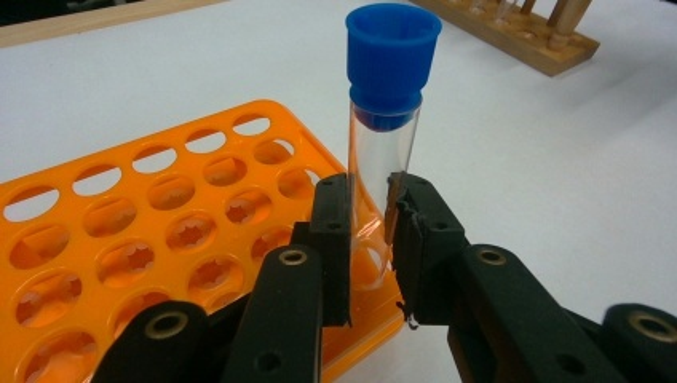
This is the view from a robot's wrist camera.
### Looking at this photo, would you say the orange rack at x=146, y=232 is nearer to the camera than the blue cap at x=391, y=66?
No.

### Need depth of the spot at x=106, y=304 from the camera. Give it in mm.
106 mm.

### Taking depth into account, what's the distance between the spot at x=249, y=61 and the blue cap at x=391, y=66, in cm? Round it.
27 cm.

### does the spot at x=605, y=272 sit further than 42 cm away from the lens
No.

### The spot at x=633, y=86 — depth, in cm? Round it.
30 cm.

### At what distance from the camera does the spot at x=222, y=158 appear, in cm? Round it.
15 cm.

